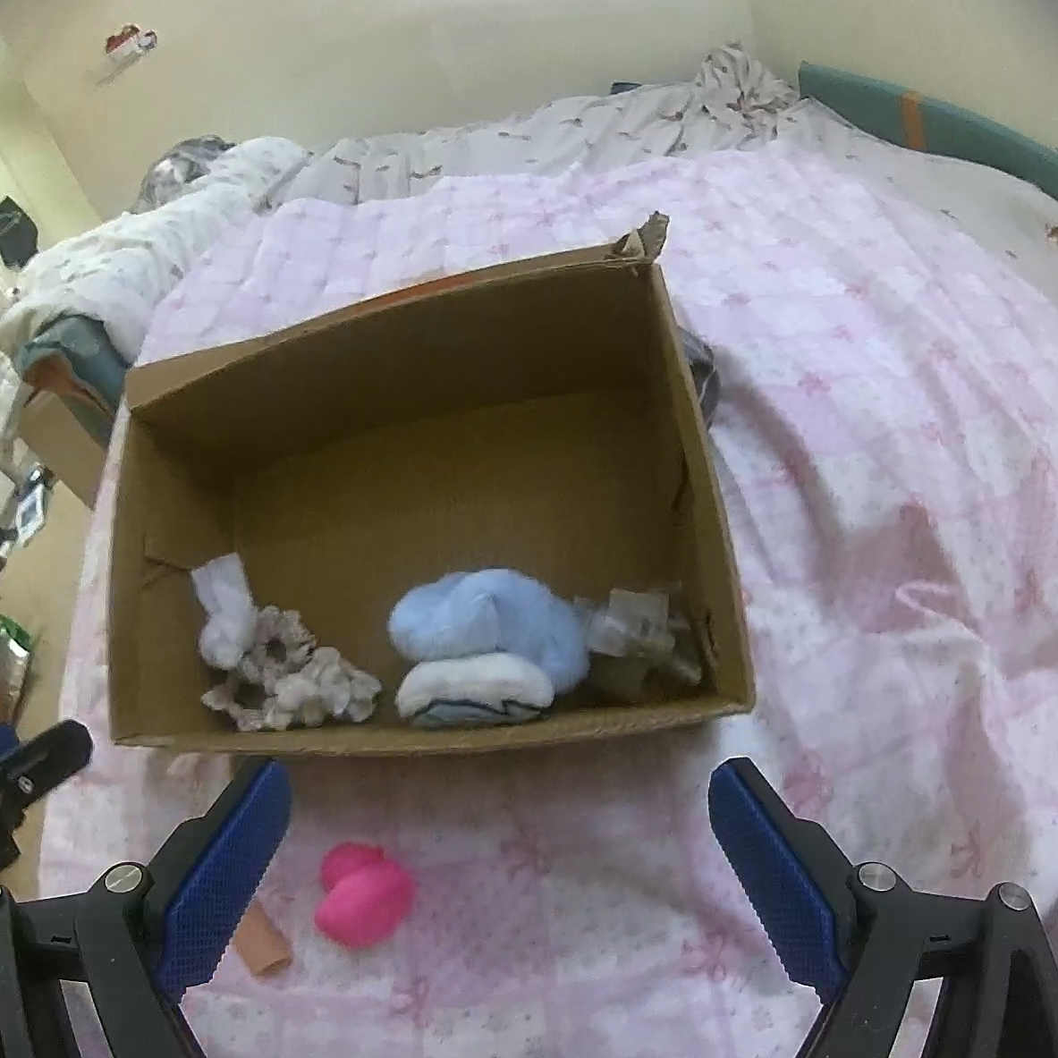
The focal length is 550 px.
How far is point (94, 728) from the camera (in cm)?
30.6
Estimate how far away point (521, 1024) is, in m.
0.178
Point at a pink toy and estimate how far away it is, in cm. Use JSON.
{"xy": [346, 859], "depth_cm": 21.8}
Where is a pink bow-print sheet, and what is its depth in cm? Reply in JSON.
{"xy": [937, 616], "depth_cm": 20.5}
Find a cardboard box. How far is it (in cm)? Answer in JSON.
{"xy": [510, 414], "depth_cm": 29.3}
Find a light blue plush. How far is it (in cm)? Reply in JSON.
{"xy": [480, 612], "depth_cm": 20.6}
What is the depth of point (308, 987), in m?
0.203
